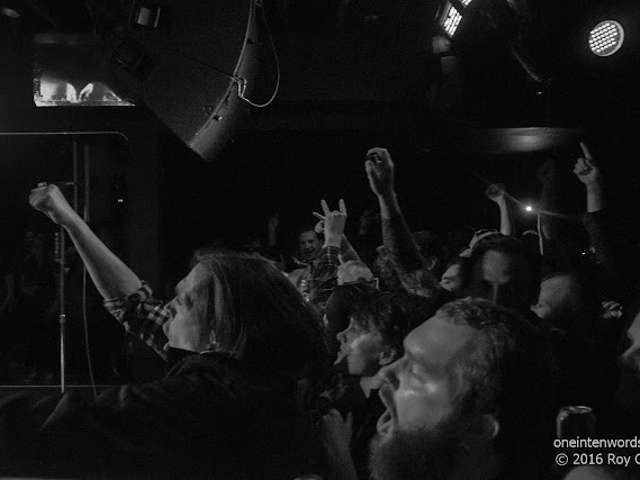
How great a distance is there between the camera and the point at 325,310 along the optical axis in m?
3.03

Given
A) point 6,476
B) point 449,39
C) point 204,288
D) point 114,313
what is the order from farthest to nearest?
1. point 449,39
2. point 114,313
3. point 204,288
4. point 6,476

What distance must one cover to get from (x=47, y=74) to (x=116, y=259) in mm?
3313

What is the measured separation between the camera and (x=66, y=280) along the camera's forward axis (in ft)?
18.1

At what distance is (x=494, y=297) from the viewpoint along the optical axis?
2.49 meters

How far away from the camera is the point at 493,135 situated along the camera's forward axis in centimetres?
525

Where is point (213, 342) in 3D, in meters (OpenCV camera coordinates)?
(-0.25, 0.24, 1.59)

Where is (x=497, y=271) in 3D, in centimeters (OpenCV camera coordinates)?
(66, 12, 251)

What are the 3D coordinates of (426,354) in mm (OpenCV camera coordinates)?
(214, 230, 1349)

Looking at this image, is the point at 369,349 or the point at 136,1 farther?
the point at 136,1

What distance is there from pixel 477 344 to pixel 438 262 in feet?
12.0

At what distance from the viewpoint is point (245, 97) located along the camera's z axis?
11.8 ft

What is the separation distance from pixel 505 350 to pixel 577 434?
0.58 metres

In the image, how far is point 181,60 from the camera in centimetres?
324

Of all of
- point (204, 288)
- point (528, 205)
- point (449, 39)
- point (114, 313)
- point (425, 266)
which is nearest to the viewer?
point (204, 288)

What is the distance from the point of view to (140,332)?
88.0 inches

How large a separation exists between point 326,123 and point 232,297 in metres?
3.70

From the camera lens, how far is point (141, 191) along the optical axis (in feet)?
16.9

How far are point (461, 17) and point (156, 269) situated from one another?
2845mm

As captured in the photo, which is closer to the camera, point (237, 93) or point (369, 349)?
point (369, 349)

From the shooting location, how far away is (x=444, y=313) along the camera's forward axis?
1419 mm

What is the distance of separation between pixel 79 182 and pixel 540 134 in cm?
340

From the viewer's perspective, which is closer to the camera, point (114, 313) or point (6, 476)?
point (6, 476)
